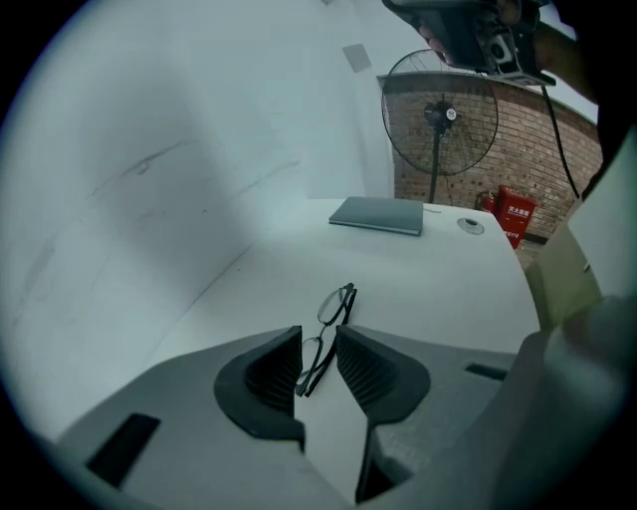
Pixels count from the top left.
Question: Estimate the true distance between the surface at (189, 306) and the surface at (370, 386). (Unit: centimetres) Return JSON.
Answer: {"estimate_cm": 36.2}

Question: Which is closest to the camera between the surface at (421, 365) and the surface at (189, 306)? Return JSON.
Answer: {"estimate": "surface at (421, 365)"}

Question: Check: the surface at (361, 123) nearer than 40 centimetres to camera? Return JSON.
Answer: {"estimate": false}

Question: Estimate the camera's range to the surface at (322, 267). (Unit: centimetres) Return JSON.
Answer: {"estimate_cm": 26.2}

